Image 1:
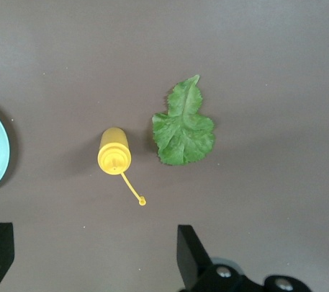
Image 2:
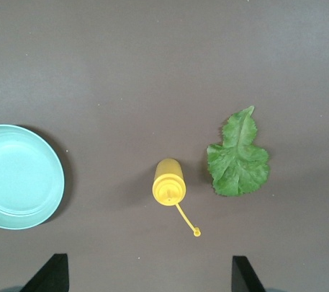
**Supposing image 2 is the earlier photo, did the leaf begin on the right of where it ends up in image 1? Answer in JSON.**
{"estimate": "yes"}

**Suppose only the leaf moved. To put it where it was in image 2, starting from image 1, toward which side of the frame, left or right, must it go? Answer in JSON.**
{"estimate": "right"}

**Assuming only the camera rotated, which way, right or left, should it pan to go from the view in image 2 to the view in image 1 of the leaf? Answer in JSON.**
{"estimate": "right"}

